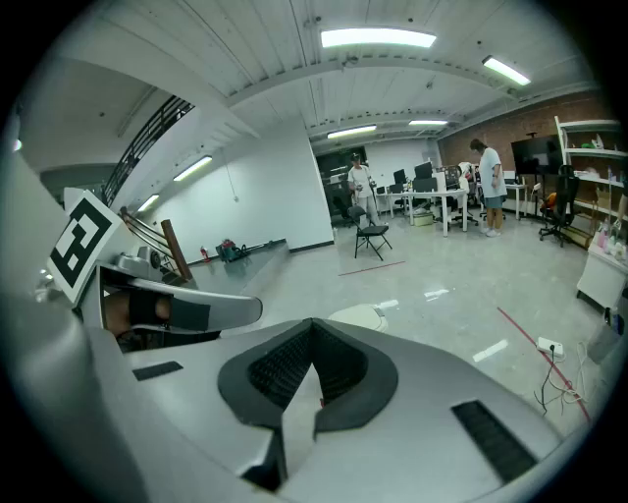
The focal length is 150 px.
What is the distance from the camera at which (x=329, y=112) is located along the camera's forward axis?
8.294 ft

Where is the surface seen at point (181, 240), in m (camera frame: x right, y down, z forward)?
(-3.921, -0.278, 3.532)

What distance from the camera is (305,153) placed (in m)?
2.78

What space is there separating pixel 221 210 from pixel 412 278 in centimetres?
397.1

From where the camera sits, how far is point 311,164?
283.9cm

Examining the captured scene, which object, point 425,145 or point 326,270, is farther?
point 425,145

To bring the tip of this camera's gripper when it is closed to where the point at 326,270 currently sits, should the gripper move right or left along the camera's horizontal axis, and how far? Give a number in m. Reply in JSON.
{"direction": "right", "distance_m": 0.193}

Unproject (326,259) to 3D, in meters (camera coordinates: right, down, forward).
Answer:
(0.217, 0.173, 2.483)

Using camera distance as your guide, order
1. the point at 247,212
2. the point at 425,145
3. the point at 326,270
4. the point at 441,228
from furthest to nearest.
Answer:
the point at 425,145 → the point at 247,212 → the point at 441,228 → the point at 326,270

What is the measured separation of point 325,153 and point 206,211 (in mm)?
4172

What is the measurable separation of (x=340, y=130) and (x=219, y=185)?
3.13 m

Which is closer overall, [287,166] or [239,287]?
[239,287]

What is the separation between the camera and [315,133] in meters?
3.08

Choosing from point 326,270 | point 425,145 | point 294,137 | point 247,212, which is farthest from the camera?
point 425,145

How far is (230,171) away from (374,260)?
3.55m

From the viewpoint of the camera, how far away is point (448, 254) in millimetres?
1521

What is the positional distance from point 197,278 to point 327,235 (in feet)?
9.05

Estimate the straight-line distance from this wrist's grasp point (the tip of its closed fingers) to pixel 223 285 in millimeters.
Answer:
2089

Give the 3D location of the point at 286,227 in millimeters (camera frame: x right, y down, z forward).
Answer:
(-604, -490, 3222)

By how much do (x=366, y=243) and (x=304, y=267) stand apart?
1.26m

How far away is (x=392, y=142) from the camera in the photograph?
431.5 centimetres

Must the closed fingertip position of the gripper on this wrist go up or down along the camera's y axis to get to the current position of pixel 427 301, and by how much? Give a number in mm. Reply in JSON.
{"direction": "down", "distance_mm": 384}

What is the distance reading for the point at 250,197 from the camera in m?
3.09

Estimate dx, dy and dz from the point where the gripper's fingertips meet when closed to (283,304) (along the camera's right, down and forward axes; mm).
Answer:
(-331, 555, 1475)

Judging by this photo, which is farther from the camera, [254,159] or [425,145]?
[425,145]

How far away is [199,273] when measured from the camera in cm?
266.3

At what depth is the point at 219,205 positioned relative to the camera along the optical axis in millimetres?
3188
